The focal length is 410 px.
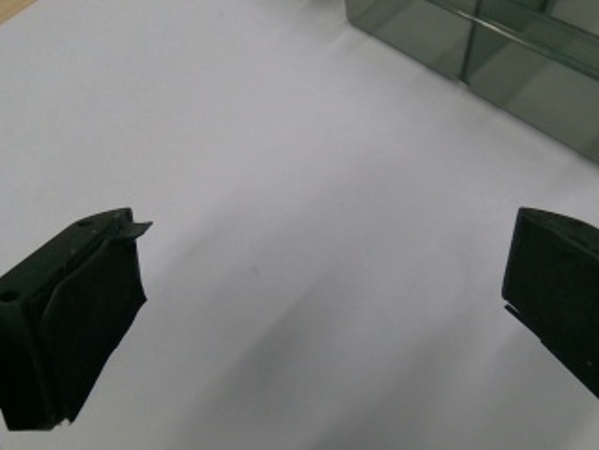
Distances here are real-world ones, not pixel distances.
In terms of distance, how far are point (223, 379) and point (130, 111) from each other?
128 millimetres

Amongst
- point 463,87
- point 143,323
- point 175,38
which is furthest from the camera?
point 175,38

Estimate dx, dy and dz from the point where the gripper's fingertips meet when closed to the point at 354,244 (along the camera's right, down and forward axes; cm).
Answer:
(1.0, 0.5, 2.6)

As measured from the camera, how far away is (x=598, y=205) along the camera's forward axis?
129mm

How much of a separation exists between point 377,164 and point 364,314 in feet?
0.18

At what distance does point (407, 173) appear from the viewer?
0.15 m

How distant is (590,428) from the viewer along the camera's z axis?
10.5cm

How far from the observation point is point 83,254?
0.07m

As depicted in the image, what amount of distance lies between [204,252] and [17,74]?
16.0 centimetres

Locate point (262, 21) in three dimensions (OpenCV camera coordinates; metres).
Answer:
(-0.018, -0.098, 0.196)

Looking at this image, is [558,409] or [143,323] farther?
[143,323]

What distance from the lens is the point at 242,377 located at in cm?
12.5

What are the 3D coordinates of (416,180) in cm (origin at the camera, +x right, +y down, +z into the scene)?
(4.1, -1.6, 14.4)

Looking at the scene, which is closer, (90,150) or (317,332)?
(317,332)

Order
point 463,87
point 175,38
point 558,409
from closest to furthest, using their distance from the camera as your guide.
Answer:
point 558,409 → point 463,87 → point 175,38

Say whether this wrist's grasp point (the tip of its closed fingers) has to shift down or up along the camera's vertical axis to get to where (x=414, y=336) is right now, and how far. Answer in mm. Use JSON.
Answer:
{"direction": "down", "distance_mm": 31}

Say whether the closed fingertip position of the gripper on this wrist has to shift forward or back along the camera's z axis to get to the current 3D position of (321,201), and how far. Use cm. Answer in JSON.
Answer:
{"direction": "forward", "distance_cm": 3.6}

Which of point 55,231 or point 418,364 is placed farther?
point 55,231

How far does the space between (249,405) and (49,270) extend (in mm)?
76

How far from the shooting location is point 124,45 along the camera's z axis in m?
0.21

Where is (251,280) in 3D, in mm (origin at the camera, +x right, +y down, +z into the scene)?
(-16, 19, 139)

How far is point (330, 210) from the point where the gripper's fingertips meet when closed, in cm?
3.4

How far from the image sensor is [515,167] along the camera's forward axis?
0.14 metres

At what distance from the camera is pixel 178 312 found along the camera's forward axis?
0.452 ft

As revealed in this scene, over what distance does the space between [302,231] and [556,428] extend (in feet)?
0.30

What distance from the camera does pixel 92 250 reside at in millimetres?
77
